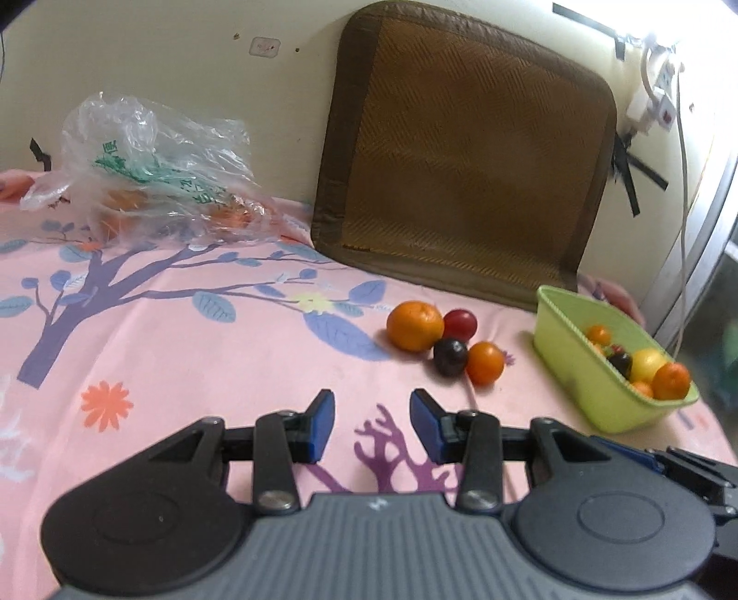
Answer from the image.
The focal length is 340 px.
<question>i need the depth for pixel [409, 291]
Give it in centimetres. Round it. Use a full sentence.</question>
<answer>Pixel [409, 291] sits 33 centimetres from the camera.</answer>
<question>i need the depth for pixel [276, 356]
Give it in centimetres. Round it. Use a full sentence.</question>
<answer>Pixel [276, 356] sits 21 centimetres from the camera.</answer>
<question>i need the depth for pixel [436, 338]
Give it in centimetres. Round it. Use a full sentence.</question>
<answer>Pixel [436, 338] sits 24 centimetres from the camera.</answer>
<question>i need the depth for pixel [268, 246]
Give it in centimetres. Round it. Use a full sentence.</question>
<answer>Pixel [268, 246] sits 34 centimetres from the camera.</answer>
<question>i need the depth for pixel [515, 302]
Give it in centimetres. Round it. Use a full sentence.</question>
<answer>Pixel [515, 302] sits 40 centimetres from the camera.</answer>
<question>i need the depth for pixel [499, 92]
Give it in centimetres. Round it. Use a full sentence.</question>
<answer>Pixel [499, 92] sits 32 centimetres from the camera.</answer>
